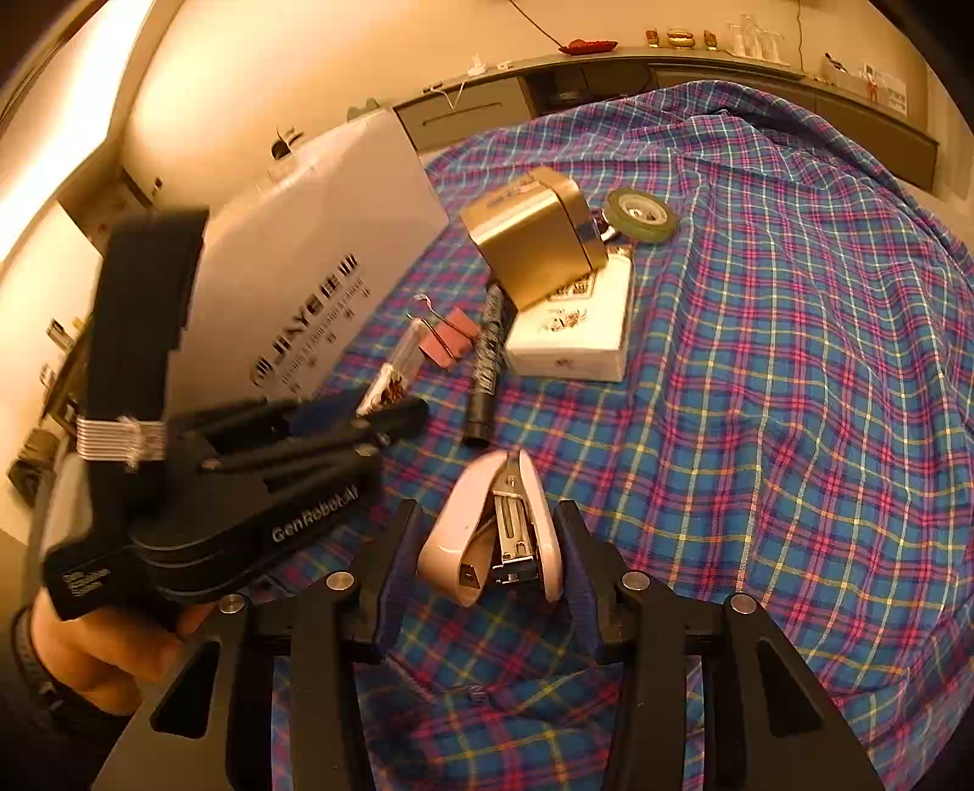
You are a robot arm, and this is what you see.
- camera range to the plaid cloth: 5 in
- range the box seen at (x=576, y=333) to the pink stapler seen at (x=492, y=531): 4 in
